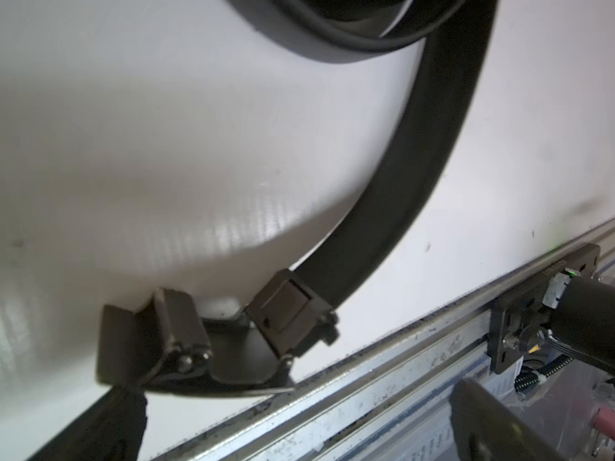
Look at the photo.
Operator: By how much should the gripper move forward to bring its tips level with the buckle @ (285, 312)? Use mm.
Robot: 36
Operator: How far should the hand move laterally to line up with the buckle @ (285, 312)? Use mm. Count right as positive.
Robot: -6
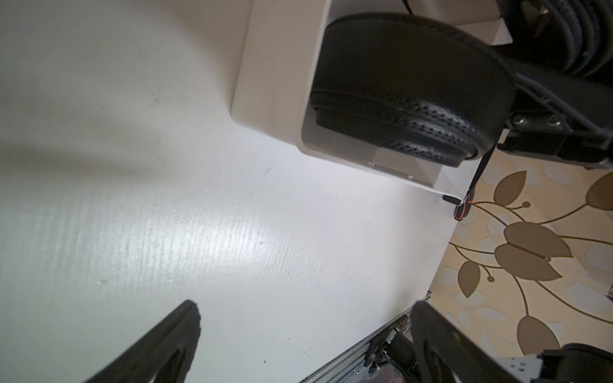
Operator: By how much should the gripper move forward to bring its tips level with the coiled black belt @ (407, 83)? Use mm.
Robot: 39
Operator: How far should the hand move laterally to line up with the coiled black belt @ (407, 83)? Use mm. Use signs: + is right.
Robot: 44
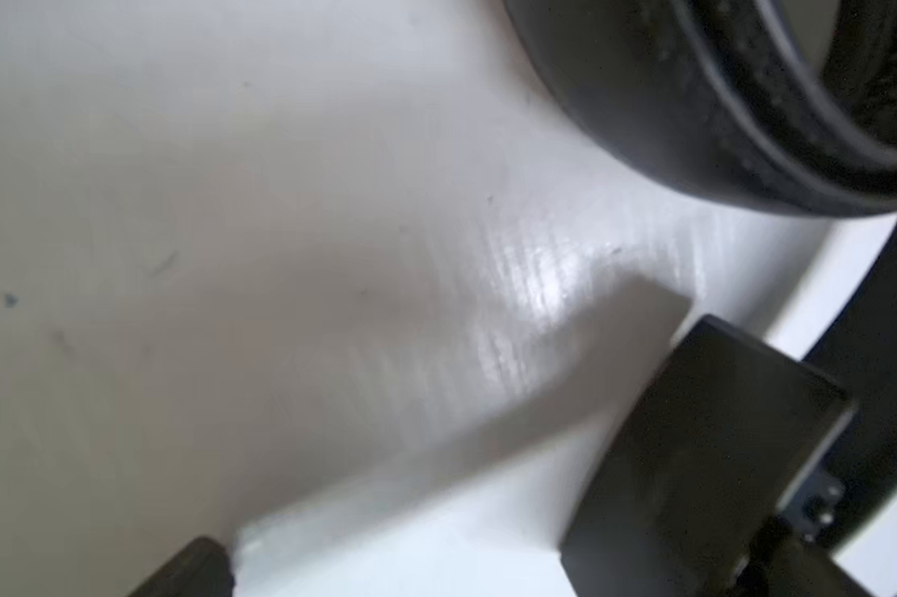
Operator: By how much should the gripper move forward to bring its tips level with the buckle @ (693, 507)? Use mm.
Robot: 11
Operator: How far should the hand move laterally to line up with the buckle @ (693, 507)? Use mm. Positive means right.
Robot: 37
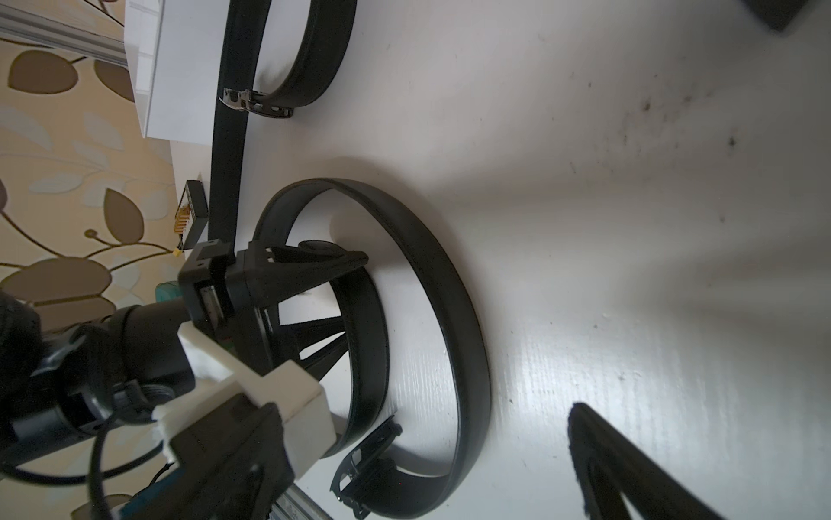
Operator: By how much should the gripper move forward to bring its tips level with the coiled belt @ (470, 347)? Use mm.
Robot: 63
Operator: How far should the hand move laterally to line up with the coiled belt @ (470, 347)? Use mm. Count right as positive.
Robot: 28
